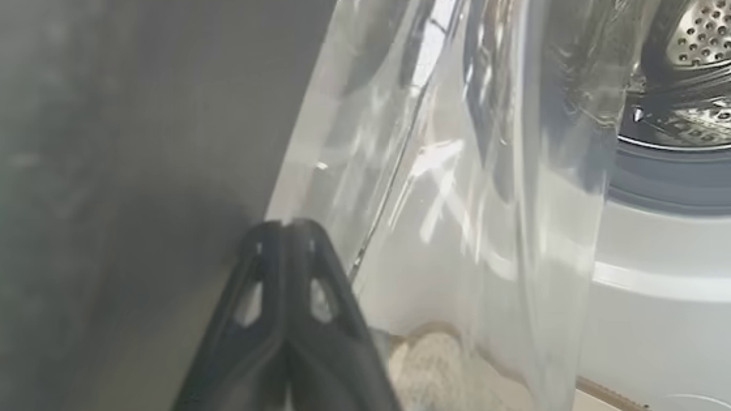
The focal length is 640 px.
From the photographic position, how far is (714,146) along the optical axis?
539 millimetres

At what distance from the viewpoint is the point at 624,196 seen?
1.754ft

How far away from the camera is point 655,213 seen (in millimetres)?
542

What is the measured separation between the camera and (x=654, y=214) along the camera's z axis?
54.4 centimetres

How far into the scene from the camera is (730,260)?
21.72 inches
